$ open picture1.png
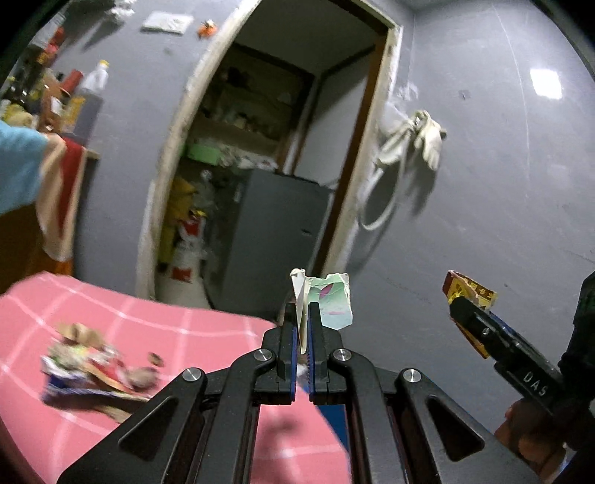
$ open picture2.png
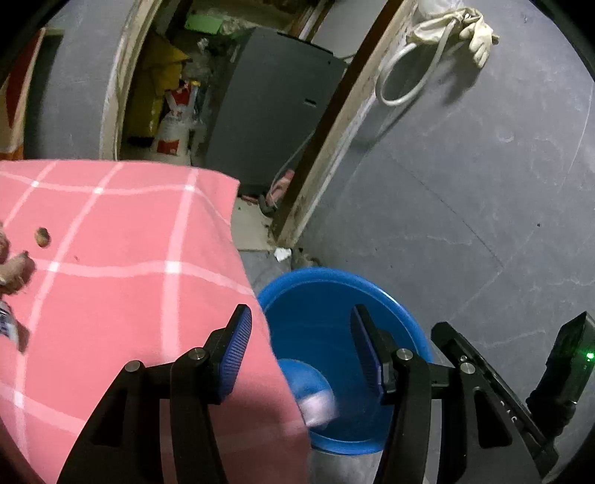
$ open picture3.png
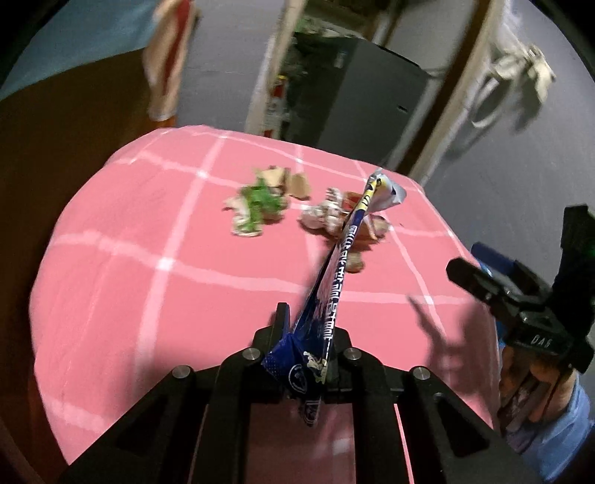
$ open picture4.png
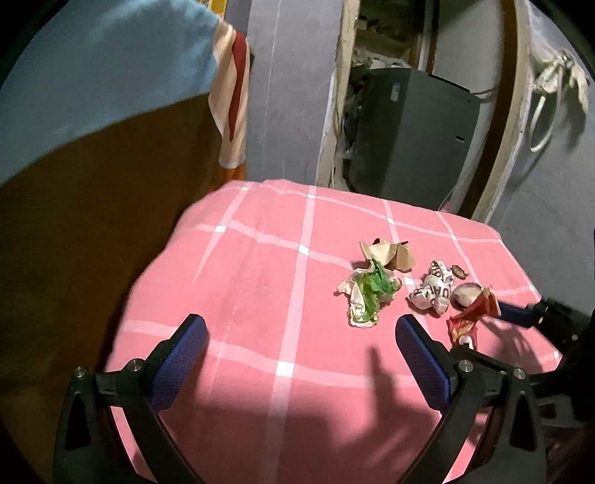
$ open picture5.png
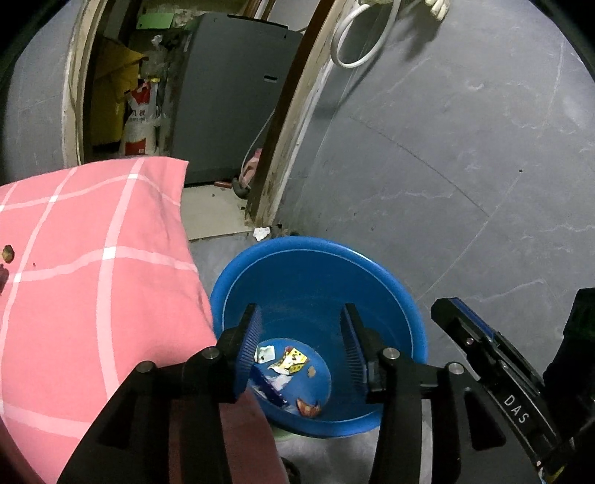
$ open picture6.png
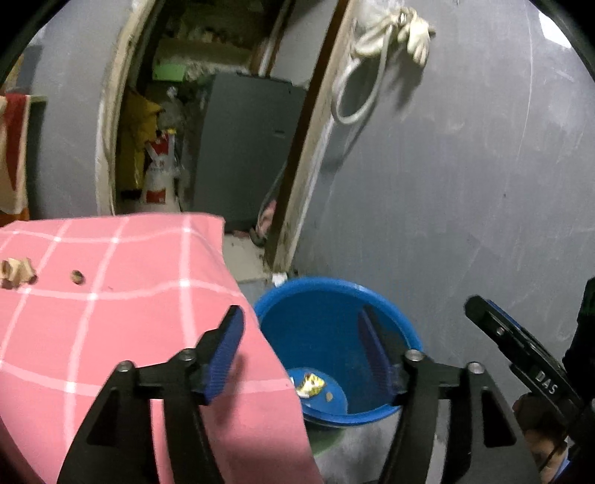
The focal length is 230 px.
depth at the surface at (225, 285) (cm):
21.9
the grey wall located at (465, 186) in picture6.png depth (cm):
46.8
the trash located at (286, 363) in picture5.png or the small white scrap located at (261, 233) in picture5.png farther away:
small white scrap
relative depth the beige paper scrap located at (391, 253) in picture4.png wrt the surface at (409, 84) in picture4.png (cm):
-51.7
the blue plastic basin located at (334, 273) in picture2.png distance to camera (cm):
35.4
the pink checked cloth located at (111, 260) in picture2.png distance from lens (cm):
12.0
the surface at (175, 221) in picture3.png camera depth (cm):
14.6
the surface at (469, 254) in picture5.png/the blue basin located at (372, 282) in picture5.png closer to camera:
blue basin located at (372, 282) in picture5.png
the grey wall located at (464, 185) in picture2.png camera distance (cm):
47.1
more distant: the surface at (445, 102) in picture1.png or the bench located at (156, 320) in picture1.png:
surface at (445, 102) in picture1.png
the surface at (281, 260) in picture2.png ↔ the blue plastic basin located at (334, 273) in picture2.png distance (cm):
62.3
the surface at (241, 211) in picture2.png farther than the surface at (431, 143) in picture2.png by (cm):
56.7
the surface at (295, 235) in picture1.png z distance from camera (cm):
124.8
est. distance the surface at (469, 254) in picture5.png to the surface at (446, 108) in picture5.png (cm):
37.2
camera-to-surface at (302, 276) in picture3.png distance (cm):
16.0
